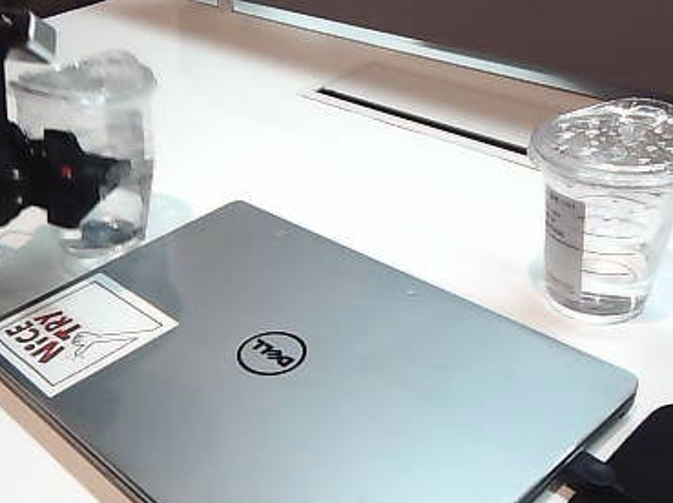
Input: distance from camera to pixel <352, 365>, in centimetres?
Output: Approx. 45.9 cm.
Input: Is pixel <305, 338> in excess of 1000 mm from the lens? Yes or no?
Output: No.
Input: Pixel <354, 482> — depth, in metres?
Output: Approx. 0.386 m.
